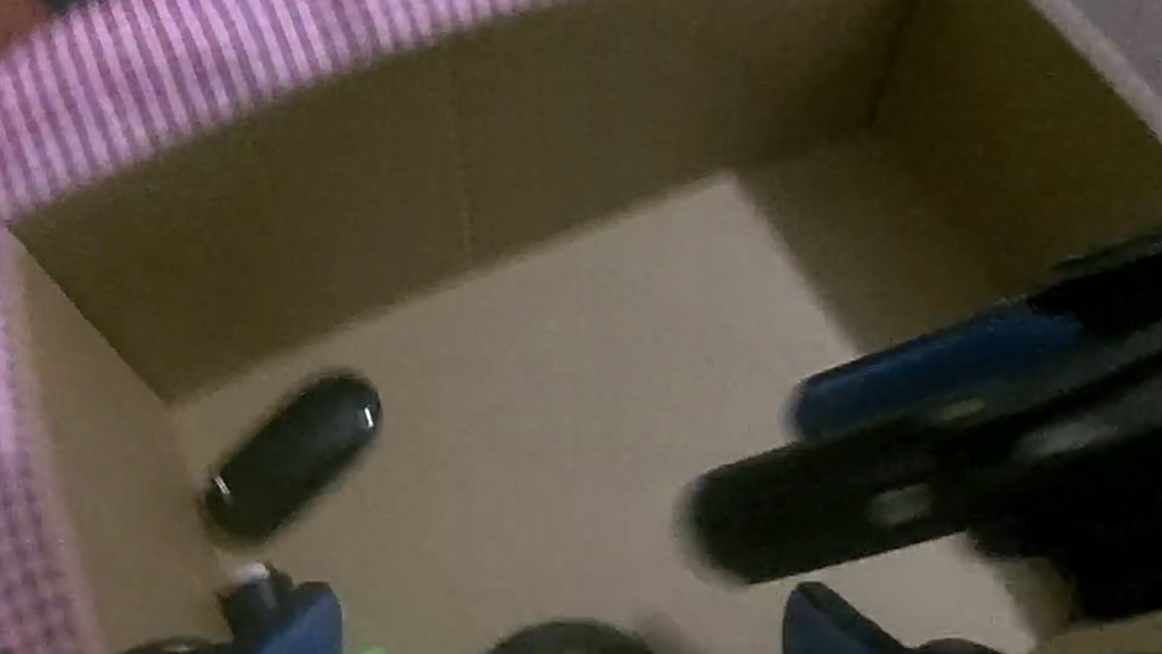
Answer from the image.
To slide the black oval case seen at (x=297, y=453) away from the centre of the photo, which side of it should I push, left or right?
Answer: right
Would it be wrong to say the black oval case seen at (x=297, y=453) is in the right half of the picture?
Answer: yes
